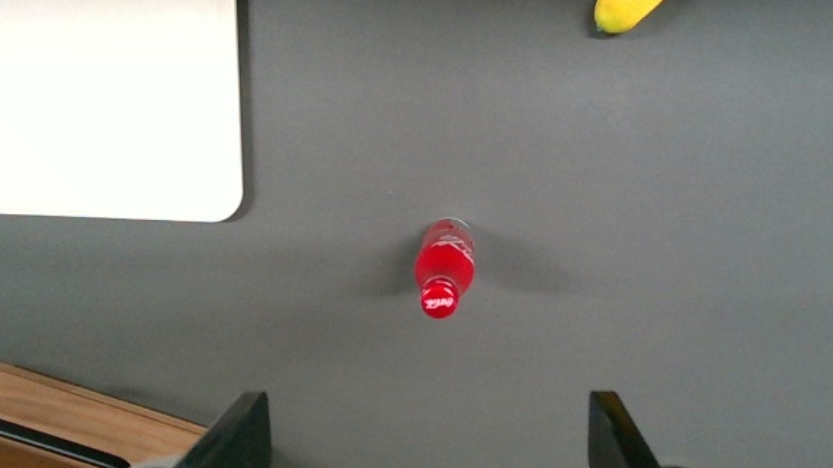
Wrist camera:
If the end effector travels 60 cm straight along where it's pointed, does it stop short of the coke bottle? True or false?
false

